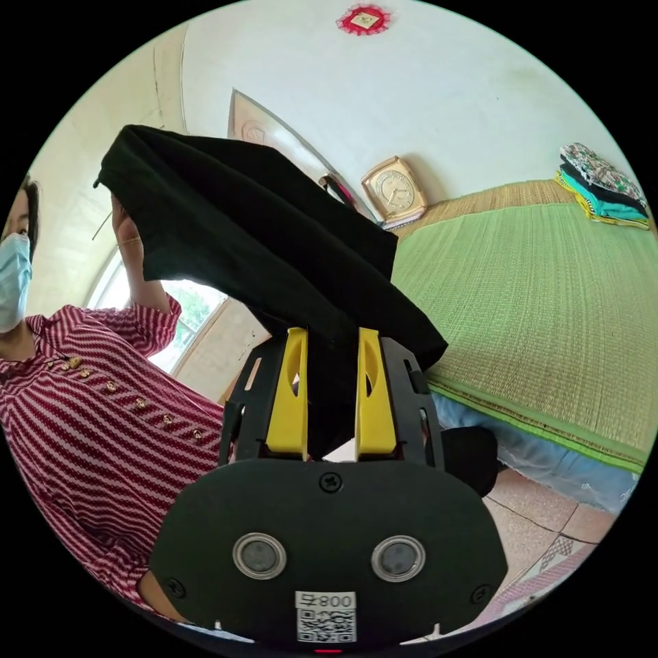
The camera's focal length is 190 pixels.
What is the depth value of pixel (472, 415)? Tell me briefly.
The depth at pixel (472, 415) is 29.0 centimetres.
how far is pixel (371, 180) from pixel (405, 178) in real life
Answer in a sentence.
Measured point to point, pixel (405, 178) and pixel (371, 180) are 23.8 centimetres apart.
Which of these two is further from the camera: pixel (460, 192), pixel (371, 180)? Answer in a sentence.
Given pixel (460, 192) and pixel (371, 180), the farther one from the lens is pixel (371, 180).
I want to know how far pixel (448, 415) is from the camera. Tell me briefly.
The image puts pixel (448, 415) at a depth of 35.3 centimetres.
Who's closer to the camera, pixel (376, 203) or pixel (405, 178)? Answer in a sentence.
Of pixel (376, 203) and pixel (405, 178), the one in front from the camera's view is pixel (405, 178).
distance from camera to pixel (415, 175)? Answer in a sentence.
From the viewpoint of this photo, pixel (415, 175) is 77.1 centimetres away.
